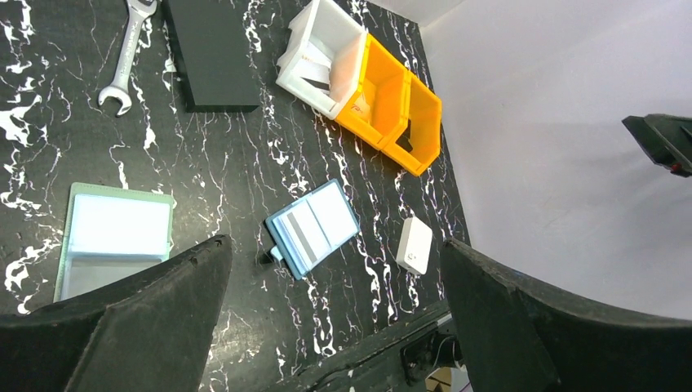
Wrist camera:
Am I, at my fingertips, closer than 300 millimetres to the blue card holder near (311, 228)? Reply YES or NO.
NO.
